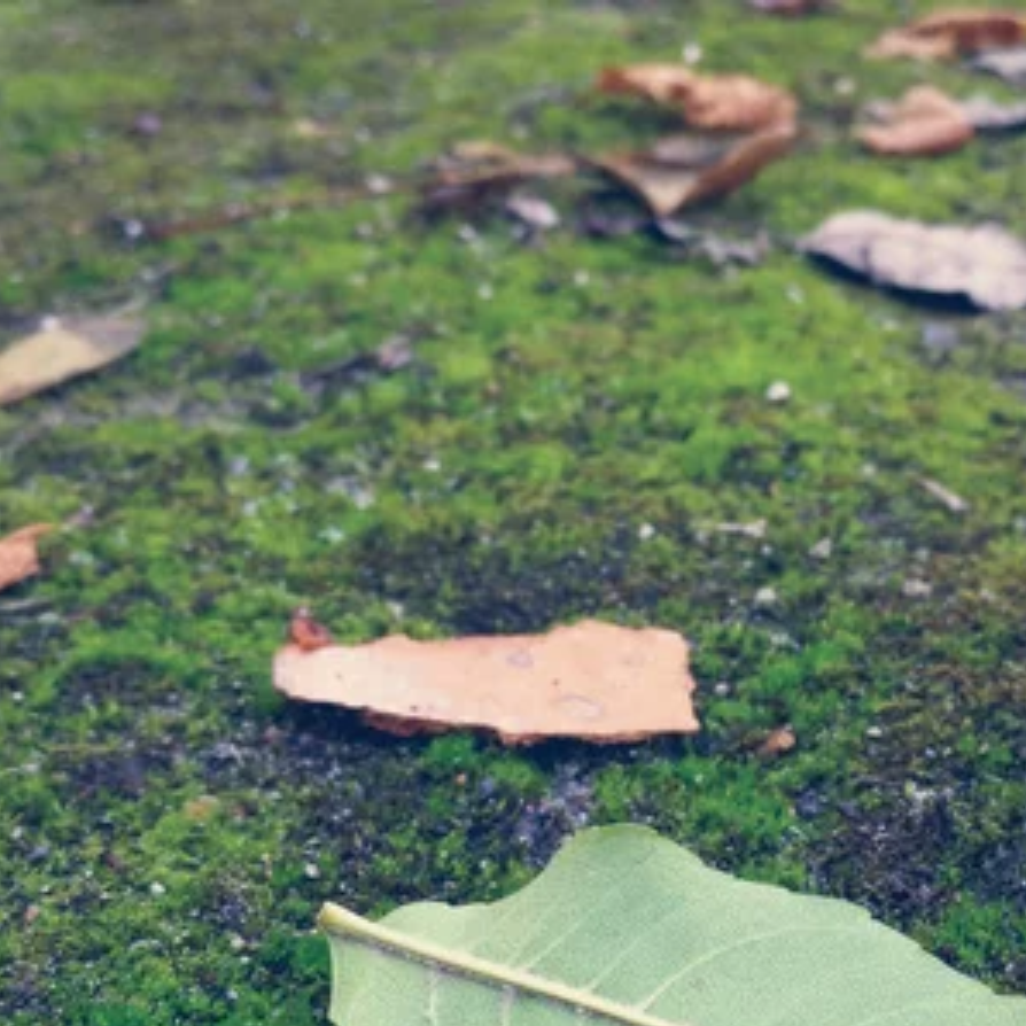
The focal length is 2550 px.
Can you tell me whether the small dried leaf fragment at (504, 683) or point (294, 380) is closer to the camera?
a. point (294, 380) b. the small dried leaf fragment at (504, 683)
b
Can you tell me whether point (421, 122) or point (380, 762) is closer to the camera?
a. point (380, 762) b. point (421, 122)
a
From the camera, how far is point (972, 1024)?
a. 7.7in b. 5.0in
a
